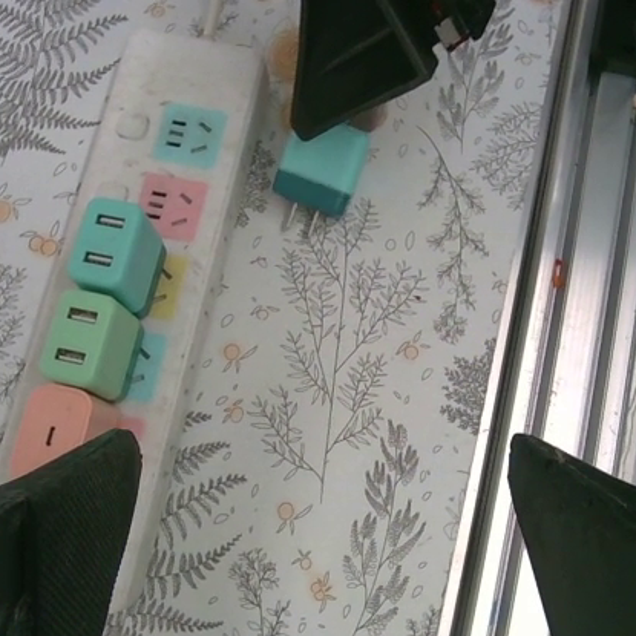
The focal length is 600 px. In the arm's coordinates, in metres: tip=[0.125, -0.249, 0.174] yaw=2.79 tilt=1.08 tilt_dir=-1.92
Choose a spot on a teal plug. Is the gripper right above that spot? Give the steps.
Teal plug: at (322, 170)
Going straight down, the gripper lands at: (325, 473)
Error right in the picture ≈ -0.001 m
Error up in the picture ≈ 0.155 m
Picture right, in the arm's axes = (cos(yaw), sin(yaw)) = (cos(2.79), sin(2.79)) = (-0.939, 0.344)
Picture up, in the arm's axes = (-sin(yaw), cos(yaw)) = (-0.344, -0.939)
Move = error right × picture right + error up × picture up = -0.001 × (-0.939, 0.344) + 0.155 × (-0.344, -0.939) = (-0.052, -0.146) m
Target = tip + move = (0.125, -0.249) + (-0.052, -0.146) = (0.073, -0.395) m
Distance to move = √((-0.052)² + (-0.146)²) = 0.155 m
Lined up (within 0.02 m)? 0.155 ≥ 0.02, so no
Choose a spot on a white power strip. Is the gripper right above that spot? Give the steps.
White power strip: at (166, 227)
Going straight down, the gripper lands at: (325, 473)
Error right in the picture ≈ -0.081 m
Error up in the picture ≈ 0.123 m
Picture right, in the arm's axes = (cos(yaw), sin(yaw)) = (cos(2.79), sin(2.79)) = (-0.939, 0.344)
Picture up, in the arm's axes = (-sin(yaw), cos(yaw)) = (-0.344, -0.939)
Move = error right × picture right + error up × picture up = -0.081 × (-0.939, 0.344) + 0.123 × (-0.344, -0.939) = (0.034, -0.143) m
Target = tip + move = (0.125, -0.249) + (0.034, -0.143) = (0.159, -0.392) m
Distance to move = √(0.034² + (-0.143)²) = 0.147 m
Lined up (within 0.02 m)? 0.147 ≥ 0.02, so no
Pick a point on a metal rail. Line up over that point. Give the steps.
Metal rail: at (599, 308)
Going straight down, the gripper lands at: (325, 473)
Error right in the picture ≈ 0.153 m
Error up in the picture ≈ 0.091 m
Picture right, in the arm's axes = (cos(yaw), sin(yaw)) = (cos(2.79), sin(2.79)) = (-0.939, 0.344)
Picture up, in the arm's axes = (-sin(yaw), cos(yaw)) = (-0.344, -0.939)
Move = error right × picture right + error up × picture up = 0.153 × (-0.939, 0.344) + 0.091 × (-0.344, -0.939) = (-0.175, -0.033) m
Target = tip + move = (0.125, -0.249) + (-0.175, -0.033) = (-0.050, -0.282) m
Distance to move = √((-0.175)² + (-0.033)²) = 0.178 m
Lined up to begin with (within 0.02 m)? 0.178 ≥ 0.02, so no
